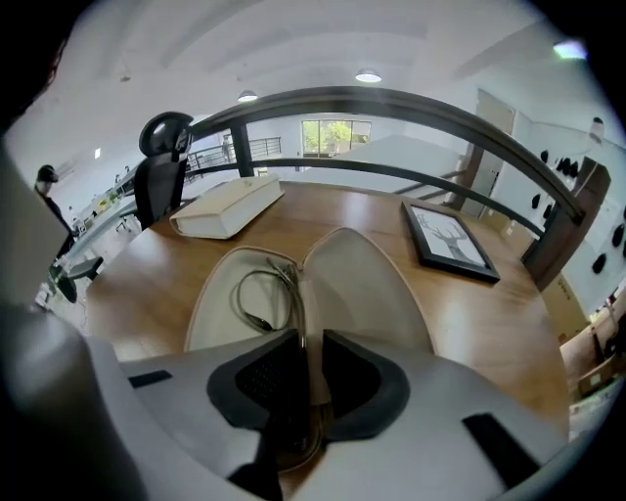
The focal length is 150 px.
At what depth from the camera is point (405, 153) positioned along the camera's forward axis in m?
1.308

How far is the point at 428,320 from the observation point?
0.117 meters

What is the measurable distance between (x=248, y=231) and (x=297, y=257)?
0.108 m

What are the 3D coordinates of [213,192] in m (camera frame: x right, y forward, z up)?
(-0.228, 0.284, 0.143)

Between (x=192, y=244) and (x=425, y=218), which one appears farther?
(x=425, y=218)

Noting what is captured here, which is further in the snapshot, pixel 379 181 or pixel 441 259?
pixel 379 181

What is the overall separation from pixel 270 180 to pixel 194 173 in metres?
0.740

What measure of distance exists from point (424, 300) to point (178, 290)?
0.287m

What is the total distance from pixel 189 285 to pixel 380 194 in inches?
17.28

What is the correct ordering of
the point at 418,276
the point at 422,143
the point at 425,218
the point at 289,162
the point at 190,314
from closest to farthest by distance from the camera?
the point at 190,314 < the point at 418,276 < the point at 425,218 < the point at 289,162 < the point at 422,143

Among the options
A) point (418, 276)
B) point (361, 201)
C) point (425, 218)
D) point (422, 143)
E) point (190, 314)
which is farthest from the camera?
point (422, 143)

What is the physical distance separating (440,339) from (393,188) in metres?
1.923

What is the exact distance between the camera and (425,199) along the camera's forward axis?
1.484 metres

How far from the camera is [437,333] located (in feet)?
0.349

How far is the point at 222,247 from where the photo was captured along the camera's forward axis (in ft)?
0.665

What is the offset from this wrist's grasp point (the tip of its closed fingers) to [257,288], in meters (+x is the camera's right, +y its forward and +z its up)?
(-0.046, 0.026, 0.022)

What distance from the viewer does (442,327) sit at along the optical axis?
0.109 m

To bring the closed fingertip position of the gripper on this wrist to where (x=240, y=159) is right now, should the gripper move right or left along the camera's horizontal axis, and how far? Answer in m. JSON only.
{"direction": "left", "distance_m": 0.296}

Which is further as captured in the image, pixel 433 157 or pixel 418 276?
pixel 433 157

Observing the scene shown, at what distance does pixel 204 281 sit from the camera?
0.155m

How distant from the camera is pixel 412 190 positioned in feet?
4.874

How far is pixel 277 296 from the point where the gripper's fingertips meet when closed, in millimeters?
37

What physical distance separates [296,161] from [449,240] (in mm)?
509

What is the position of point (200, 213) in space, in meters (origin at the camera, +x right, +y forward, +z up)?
(-0.174, 0.189, 0.063)

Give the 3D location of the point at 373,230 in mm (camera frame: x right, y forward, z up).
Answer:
(97, 230, 40)

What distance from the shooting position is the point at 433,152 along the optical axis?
1.166 metres
